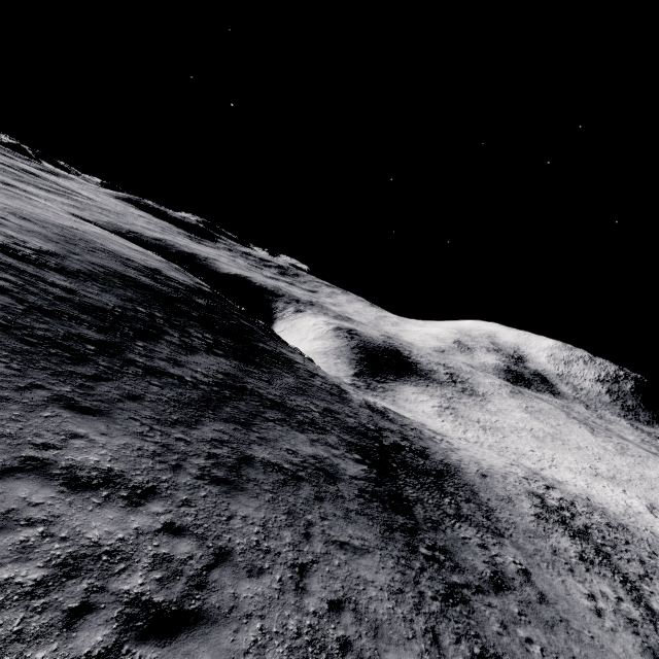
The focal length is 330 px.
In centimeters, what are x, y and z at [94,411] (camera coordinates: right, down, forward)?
(-635, 221, 889)

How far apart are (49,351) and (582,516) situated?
4050cm

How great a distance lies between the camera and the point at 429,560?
40.7 ft

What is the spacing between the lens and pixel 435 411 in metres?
69.8

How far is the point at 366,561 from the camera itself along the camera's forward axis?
1000cm

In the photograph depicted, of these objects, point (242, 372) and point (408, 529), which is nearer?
point (408, 529)

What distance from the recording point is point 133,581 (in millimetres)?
5566

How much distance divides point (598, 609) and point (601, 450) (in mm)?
71360

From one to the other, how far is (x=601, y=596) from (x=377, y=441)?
47.1 feet

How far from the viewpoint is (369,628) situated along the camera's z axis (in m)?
7.64

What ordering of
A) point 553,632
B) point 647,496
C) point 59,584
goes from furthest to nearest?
point 647,496
point 553,632
point 59,584

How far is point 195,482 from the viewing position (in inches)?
343

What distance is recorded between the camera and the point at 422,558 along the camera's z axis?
12.2m

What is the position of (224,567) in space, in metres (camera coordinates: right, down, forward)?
(-2.18, 4.97, 6.87)

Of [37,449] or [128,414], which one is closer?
[37,449]

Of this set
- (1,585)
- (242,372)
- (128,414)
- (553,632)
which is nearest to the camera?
(1,585)

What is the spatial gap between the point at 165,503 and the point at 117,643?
296cm

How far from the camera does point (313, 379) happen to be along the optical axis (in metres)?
26.6

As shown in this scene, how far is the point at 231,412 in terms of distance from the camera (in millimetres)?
13641

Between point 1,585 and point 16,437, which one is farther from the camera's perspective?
point 16,437

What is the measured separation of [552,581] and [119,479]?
2129 centimetres

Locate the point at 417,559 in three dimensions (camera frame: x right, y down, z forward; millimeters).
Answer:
(3196, 8354, 11961)

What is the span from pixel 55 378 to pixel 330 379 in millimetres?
24345
